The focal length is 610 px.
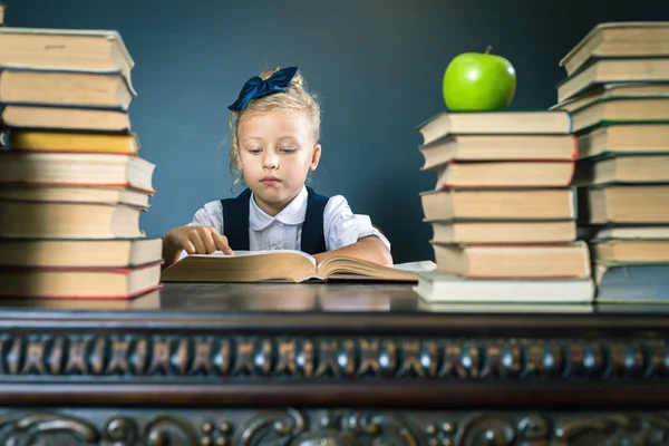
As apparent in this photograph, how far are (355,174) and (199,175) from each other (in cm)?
73

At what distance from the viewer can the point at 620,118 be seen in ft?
2.17

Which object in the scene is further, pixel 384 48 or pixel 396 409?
pixel 384 48

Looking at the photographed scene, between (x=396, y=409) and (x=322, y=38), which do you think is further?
(x=322, y=38)

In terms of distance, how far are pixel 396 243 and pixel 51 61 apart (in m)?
2.40

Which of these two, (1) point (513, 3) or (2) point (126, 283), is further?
(1) point (513, 3)

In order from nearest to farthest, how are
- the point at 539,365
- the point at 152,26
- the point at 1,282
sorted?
the point at 539,365 < the point at 1,282 < the point at 152,26

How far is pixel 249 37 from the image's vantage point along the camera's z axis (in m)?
2.82

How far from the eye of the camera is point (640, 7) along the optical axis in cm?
286

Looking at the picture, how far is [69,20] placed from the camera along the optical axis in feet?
9.04

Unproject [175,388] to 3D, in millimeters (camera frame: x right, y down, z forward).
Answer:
(-137, 143, 527)

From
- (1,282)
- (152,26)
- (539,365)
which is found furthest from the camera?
(152,26)

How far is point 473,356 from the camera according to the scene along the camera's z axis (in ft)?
1.75

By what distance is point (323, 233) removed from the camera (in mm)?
2393

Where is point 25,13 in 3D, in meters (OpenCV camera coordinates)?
(-1.38, -0.94, 2.73)

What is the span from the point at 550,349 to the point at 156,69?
104 inches

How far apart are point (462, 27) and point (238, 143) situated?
126cm

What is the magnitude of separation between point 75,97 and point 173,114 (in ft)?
7.45

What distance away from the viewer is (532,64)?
9.36ft

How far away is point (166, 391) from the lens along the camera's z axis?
1.73 ft

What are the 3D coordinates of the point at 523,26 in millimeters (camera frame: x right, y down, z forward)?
(885, -922, 2855)

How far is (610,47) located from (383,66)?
223cm

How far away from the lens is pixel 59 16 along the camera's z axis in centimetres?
275
